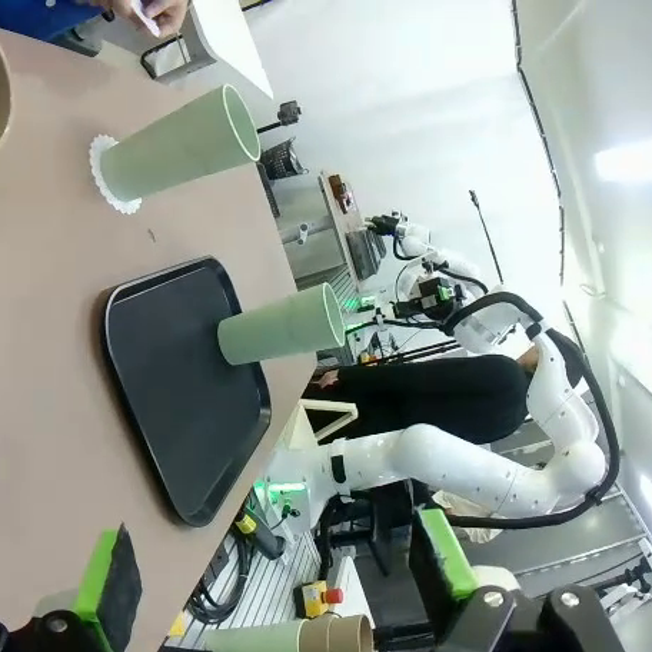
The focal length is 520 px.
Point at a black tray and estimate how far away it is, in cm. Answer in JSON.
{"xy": [196, 411], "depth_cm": 58.8}
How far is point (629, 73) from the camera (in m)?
2.117
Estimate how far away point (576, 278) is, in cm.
371.9
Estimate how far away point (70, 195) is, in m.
0.455
